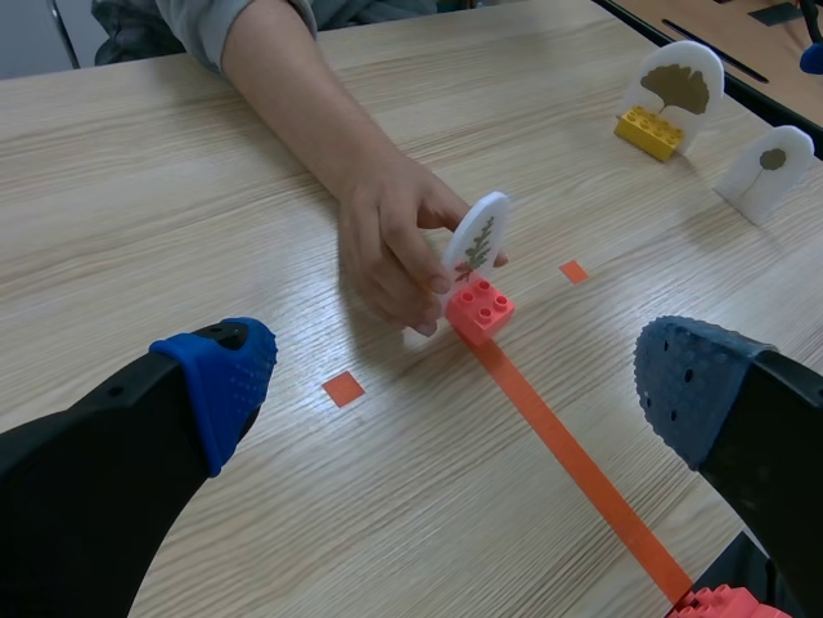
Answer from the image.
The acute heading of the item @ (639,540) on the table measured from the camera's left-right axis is 55°.
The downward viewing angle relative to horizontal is 53°.
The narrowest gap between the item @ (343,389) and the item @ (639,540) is 3.2 inches.
